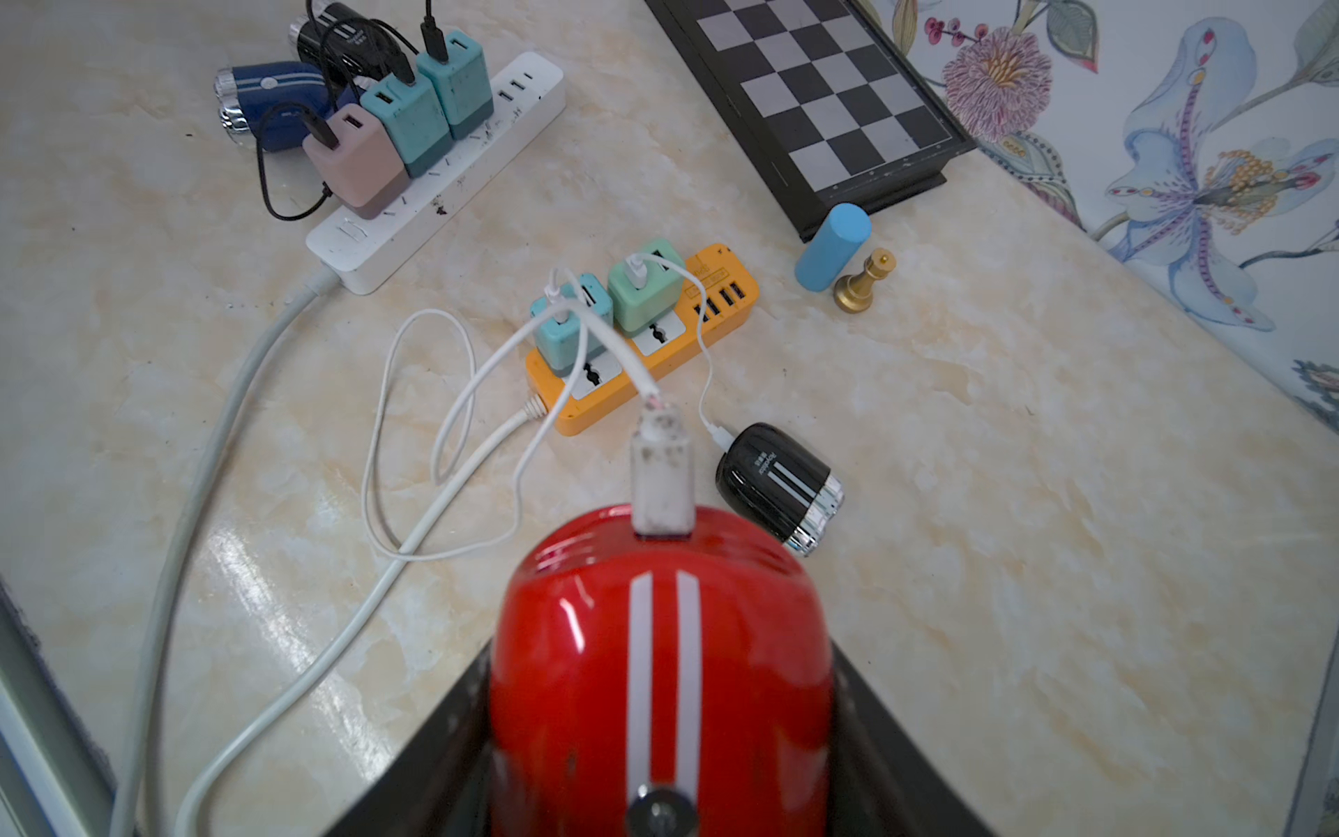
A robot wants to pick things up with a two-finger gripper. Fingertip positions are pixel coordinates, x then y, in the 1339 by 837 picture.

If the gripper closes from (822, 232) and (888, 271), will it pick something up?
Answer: No

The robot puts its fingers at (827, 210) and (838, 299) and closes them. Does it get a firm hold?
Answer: Yes

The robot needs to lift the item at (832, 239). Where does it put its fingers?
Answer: [[801, 232], [858, 273]]

